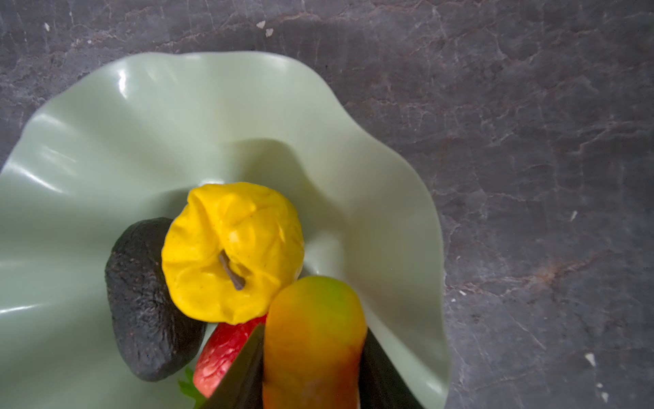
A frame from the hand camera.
What's the left-right and up-down distance between where the gripper is pointing and the fruit bowl at (164,124) in inches? Just the number. Count right and down as positive. [-3.2, -2.7]
lateral/vertical alignment correction for the long red-and-yellow fruit at (316,328)
Measure in inches. Just the number. Positive means right and down. [-0.1, -0.9]
gripper pushed 1.3 inches where it points... still short of the fruit bowl at (164,124)? Reply YES or NO. YES
Sideways distance, fingertips to the black oval fruit at (160,337) in inches? Just the number. Count right as positive. -3.4
Does the red strawberry at (226,343) lie left or right of the jaws? left
In the wrist cam, what up/down offset separates the end effector's pointing axis from the red strawberry at (226,343) in inches? Just the number. Use signs: + is down. +1.2
To have my jaws aim straight at the black oval fruit at (160,337), which way in my camera view: up or down? down
How far away along the pointing direction is the black oval fruit at (160,337) from the gripper fingertips in inches? Just the number. 0.7
